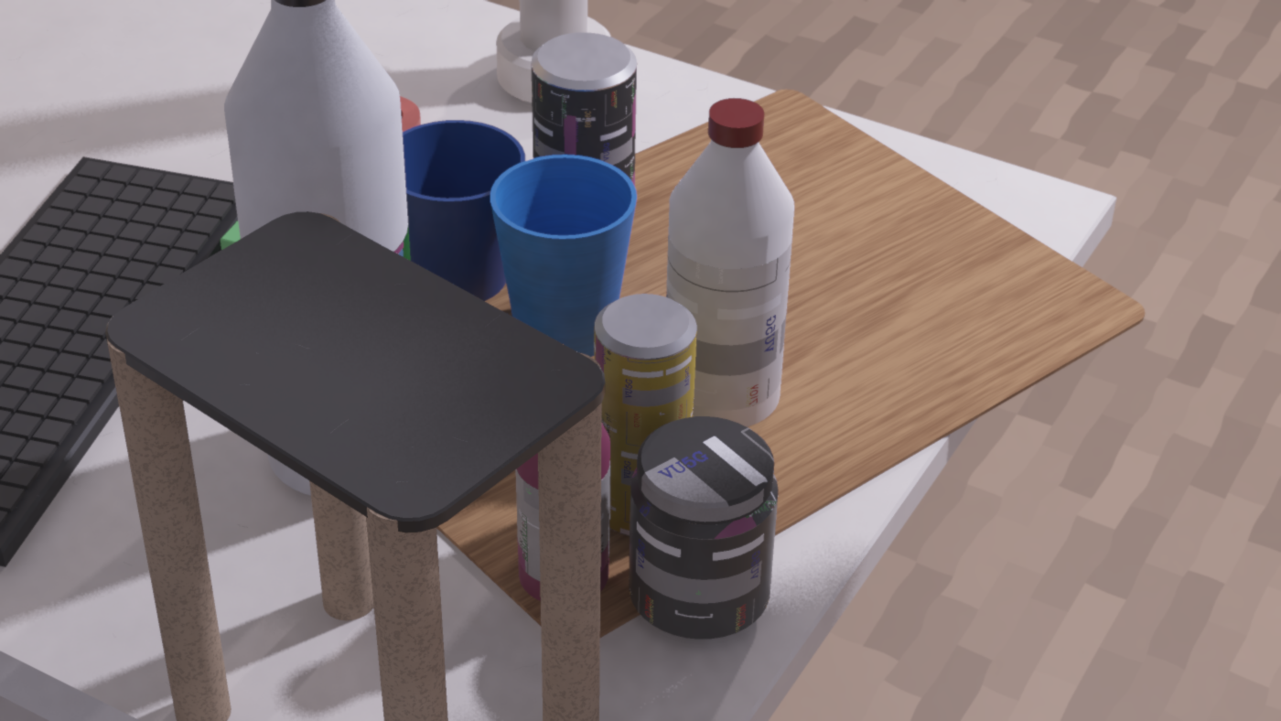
Give me the depth of the surface at (519, 264). (Unit: metres) Number only. Answer: 1.234
Using depth, how far is the cup near (458, 223) from the jar near (702, 527)? (Unit: metres) Number only. Answer: 0.305
Need depth of the jar near (702, 527) from the camera. (Unit: metres) Number only. Answer: 1.053
Could you estimate how far the cup near (458, 223) is from the camera? (Unit: metres) Number only. Answer: 1.268
Which is nearer to the camera, would you say: the bottle near (733, 265) or the surface at (81, 125)? Answer: bottle near (733, 265)
Quick check: how far is the bottle near (733, 265) from the surface at (381, 81)? (Unit: metres) Number only. Answer: 0.224
Depth estimate for the surface at (718, 619), please. (Unit: metres) Number only. Answer: 1.090
